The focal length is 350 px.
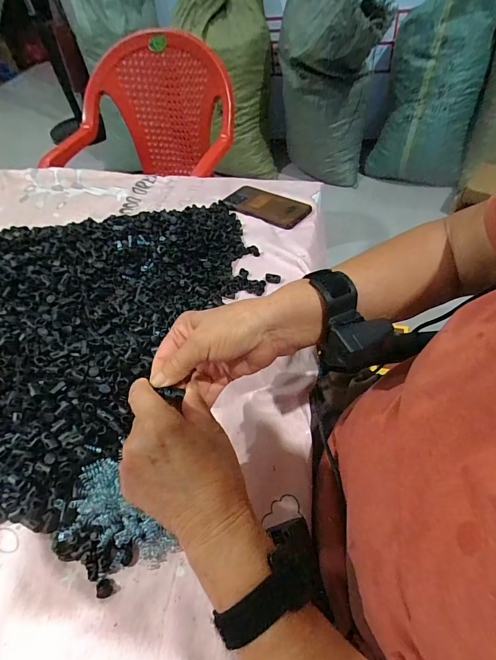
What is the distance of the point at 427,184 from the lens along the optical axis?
1628mm

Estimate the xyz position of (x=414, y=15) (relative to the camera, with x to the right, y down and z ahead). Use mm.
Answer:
(641, -1180, 1447)

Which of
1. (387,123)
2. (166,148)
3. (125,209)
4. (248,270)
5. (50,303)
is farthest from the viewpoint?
(387,123)

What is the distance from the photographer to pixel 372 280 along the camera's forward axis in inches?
12.97

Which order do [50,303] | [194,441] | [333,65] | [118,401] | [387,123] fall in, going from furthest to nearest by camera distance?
[387,123] → [333,65] → [50,303] → [118,401] → [194,441]

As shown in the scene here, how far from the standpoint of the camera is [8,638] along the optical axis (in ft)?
0.91

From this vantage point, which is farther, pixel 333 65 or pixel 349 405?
pixel 333 65

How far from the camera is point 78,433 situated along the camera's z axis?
0.36 m

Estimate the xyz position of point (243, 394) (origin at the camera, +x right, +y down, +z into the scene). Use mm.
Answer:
(-4, 77, 402)

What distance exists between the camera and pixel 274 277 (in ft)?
1.77

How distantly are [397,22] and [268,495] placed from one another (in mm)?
1839

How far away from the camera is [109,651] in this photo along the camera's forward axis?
0.26 metres

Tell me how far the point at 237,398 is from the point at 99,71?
107.2cm

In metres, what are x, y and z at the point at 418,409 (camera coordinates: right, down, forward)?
(0.128, 0.060, 0.250)

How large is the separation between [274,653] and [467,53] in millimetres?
1870

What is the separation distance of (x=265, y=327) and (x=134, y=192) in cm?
61.2

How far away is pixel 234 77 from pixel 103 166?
1052 millimetres

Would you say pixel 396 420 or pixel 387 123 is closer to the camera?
pixel 396 420

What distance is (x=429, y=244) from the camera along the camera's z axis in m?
0.34

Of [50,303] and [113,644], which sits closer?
[113,644]

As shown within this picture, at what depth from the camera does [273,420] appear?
1.260ft

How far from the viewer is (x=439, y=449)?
0.23 meters

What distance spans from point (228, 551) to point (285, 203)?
0.61 m
